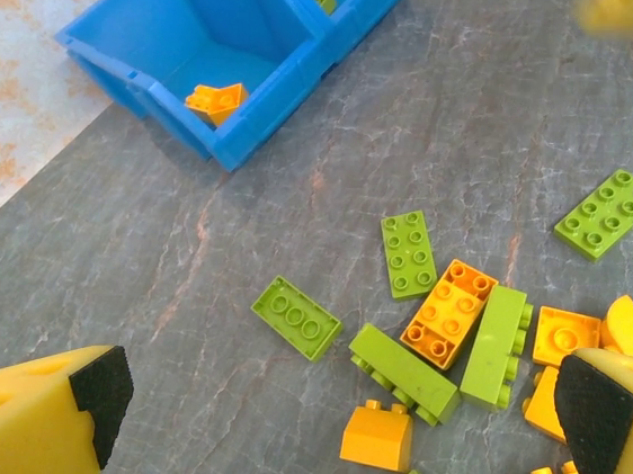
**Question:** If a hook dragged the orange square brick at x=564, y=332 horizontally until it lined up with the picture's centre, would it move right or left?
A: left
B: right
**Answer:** A: left

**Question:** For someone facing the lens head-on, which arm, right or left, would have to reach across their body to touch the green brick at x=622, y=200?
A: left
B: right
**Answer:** B: right

